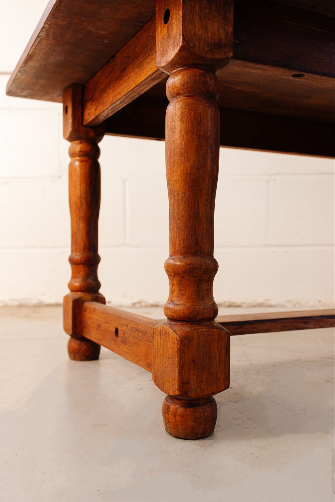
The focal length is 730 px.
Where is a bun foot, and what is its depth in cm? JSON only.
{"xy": [189, 417], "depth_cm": 75.5}
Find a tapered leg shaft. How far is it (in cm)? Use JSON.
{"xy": [81, 223], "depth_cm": 110.1}
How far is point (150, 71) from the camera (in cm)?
81.9
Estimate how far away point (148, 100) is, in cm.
109.3
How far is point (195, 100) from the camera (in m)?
0.74
